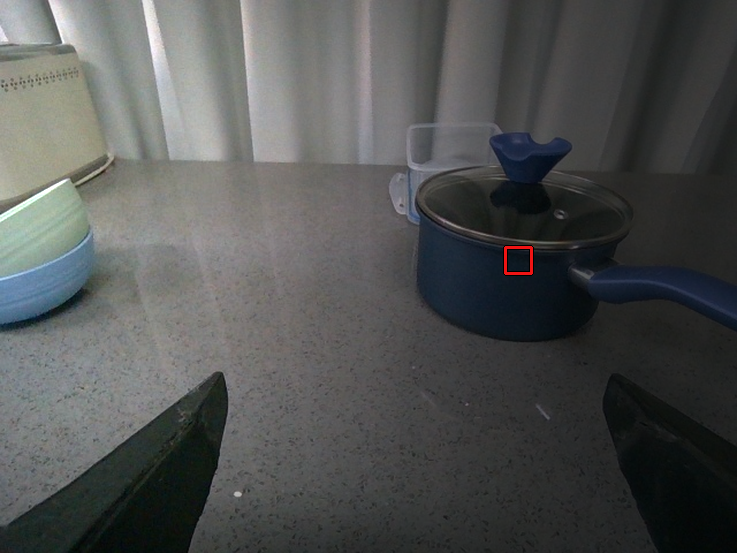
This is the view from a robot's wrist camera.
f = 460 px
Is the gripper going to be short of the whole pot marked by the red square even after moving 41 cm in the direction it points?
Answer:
No
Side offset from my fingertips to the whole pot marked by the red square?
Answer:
Right: 9.5 cm
